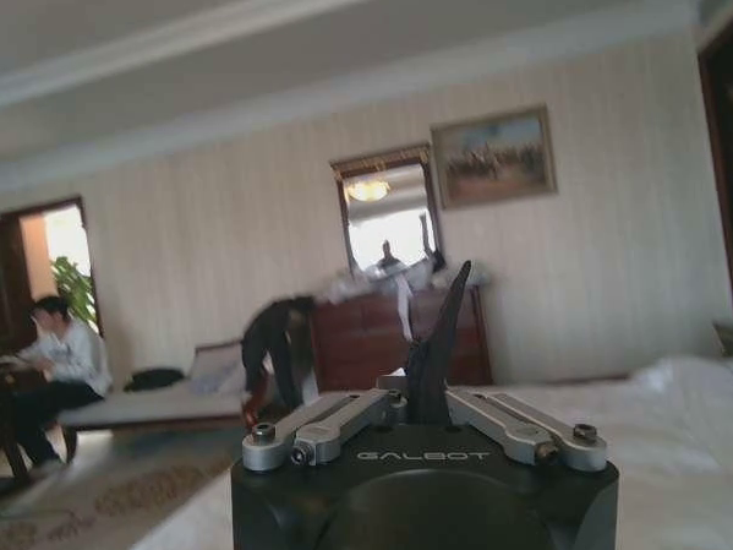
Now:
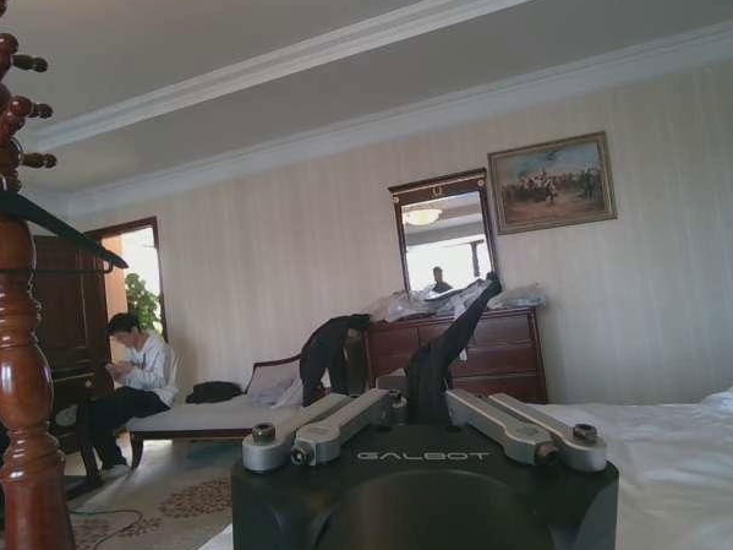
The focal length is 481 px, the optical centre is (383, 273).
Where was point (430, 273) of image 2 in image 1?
[378, 250]
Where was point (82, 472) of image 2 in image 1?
[8, 472]
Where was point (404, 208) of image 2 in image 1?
[346, 183]
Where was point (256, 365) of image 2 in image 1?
[198, 350]
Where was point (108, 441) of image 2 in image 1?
[36, 437]
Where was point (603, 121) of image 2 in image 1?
[545, 95]
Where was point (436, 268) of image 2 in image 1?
[385, 243]
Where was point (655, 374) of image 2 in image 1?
[593, 345]
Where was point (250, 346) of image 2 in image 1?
[190, 330]
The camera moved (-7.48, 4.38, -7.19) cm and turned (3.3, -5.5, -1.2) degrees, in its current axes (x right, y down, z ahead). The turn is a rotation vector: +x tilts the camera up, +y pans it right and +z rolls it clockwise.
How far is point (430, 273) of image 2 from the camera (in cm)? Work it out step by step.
Match in image 1: (378, 250)
Lens distortion: small
Corrected for the turn = (378, 250) rotated by (-3.3, 5.5, 1.2) degrees = (424, 278)
Disparity in x = 424 − 430 = -6 px, too small to triangulate
Estimated depth ≈ 366.3 cm
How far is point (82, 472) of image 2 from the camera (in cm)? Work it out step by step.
Match in image 1: (8, 472)
Lens distortion: small
Corrected for the turn = (8, 472) rotated by (-3.3, 5.5, 1.2) degrees = (65, 483)
Disparity in x = 65 − 82 = -17 px
Pixels from centre = 65 − 383 = -318 px
Depth = (focal length × move right − pixels from centre × move ahead) / disparity = (481 × (-7.48) − (-318) × (-7.19)) / (-17) = (-3597.88 − 2286.42) / (-17) = -5884.3 / (-17) = 346.1 cm
